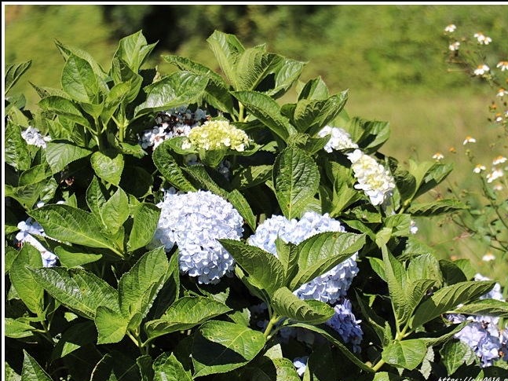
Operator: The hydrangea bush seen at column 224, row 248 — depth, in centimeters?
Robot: 167.1 cm.
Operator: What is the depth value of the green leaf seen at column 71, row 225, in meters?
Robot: 1.719 m.
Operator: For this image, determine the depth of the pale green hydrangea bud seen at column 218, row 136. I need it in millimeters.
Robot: 1793 mm.
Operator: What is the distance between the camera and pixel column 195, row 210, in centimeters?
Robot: 174.3 cm.
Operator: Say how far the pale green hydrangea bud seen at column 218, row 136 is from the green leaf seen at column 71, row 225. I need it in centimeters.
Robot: 27.8 cm.
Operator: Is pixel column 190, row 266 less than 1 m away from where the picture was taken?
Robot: No.
